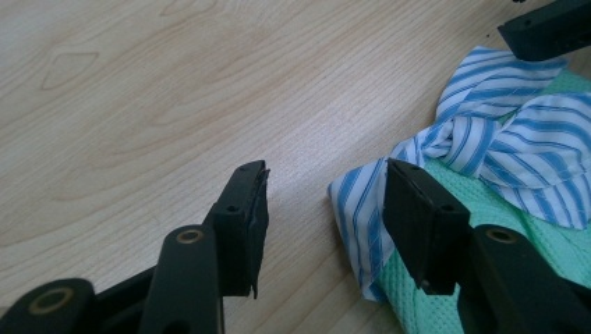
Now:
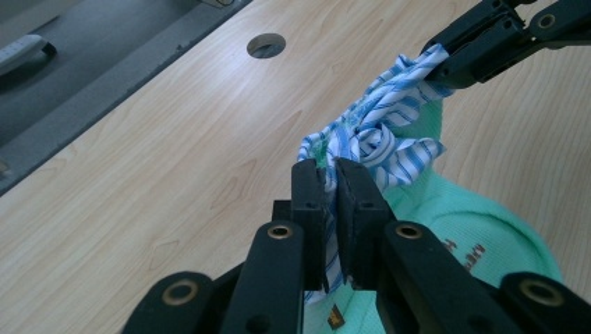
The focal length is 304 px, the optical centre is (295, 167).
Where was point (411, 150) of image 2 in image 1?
moved
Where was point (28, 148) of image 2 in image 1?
out of view
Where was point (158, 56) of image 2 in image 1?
out of view
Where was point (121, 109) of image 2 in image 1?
out of view
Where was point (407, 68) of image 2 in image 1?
moved
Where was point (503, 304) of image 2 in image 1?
on the gripper
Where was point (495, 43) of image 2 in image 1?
moved
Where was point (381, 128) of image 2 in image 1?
moved
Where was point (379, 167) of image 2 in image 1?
moved
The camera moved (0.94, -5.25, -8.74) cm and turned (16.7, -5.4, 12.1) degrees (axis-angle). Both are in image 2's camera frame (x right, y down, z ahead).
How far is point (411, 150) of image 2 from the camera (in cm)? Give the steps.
Same point in image 1: it moved, so can't triangulate
Estimated depth: about 13.8 cm
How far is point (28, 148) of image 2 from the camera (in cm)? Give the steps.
Same point in image 1: out of view, so can't triangulate
Estimated depth: about 102.9 cm
